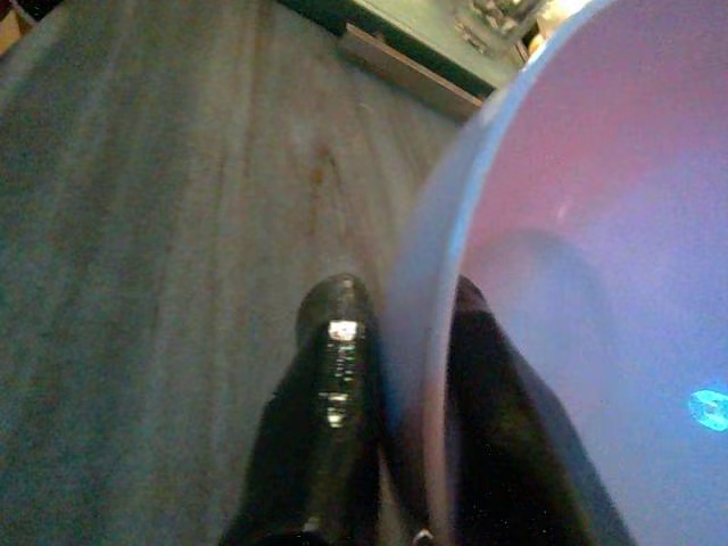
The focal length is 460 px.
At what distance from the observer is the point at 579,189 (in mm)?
122

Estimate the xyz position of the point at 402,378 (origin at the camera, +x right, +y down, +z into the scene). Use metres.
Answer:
(0.006, 0.016, 0.066)

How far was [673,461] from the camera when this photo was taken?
14.0 cm

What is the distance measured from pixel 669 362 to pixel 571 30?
12.2 centimetres

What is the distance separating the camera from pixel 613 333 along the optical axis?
0.452 ft

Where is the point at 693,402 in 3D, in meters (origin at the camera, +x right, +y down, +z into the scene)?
(0.105, 0.043, 0.143)

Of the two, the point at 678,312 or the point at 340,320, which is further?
the point at 678,312

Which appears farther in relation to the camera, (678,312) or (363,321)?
(678,312)

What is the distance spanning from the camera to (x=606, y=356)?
0.137 metres

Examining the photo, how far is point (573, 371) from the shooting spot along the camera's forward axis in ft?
0.428

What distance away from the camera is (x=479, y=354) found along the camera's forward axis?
0.064m

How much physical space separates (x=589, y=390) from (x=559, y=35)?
0.346 ft

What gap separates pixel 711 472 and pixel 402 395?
133 mm

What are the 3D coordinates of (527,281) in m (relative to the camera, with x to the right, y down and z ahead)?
(0.045, 0.004, 0.125)

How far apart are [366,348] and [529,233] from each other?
0.072 metres

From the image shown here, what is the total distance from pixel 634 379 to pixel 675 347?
1.7cm

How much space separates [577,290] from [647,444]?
5.4 cm

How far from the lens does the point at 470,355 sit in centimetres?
6.4

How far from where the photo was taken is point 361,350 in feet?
0.220

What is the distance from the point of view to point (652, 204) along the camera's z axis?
0.131 m

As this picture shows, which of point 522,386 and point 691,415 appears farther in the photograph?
point 691,415
